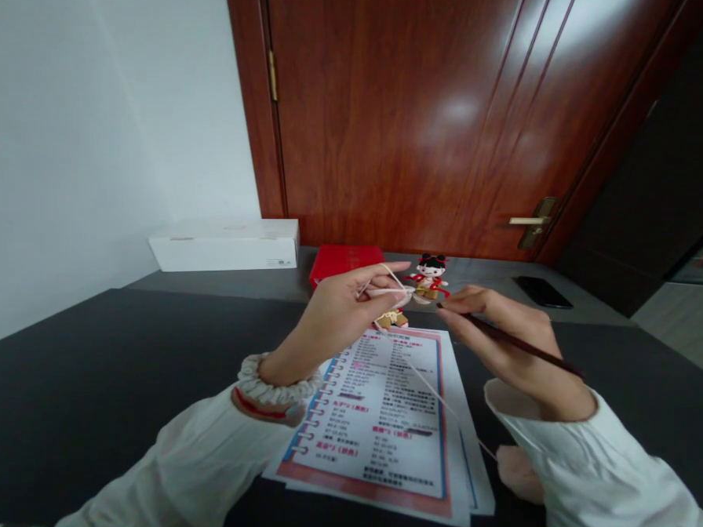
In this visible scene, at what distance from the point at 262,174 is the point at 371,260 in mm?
511

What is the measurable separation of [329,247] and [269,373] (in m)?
0.526

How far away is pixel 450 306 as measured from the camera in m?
0.179

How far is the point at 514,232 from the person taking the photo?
2.706 feet

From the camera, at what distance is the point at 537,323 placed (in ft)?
0.476

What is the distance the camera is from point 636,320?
57.3 cm

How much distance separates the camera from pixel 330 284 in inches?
8.19

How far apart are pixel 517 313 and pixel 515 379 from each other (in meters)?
0.061

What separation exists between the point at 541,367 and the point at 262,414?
0.205m

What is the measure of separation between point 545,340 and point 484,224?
0.804 m

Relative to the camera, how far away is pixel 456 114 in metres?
0.645

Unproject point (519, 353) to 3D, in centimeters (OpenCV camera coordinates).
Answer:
(10.9, 7.8, 15.5)

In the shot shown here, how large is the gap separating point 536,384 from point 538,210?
850 mm

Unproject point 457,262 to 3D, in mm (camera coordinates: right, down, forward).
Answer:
(392, -5, 891)

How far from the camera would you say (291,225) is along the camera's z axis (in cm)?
80.6

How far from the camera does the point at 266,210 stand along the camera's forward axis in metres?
0.885

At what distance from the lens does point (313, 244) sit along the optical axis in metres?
0.971

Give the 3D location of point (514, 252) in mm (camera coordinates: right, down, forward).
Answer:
(609, -55, 879)
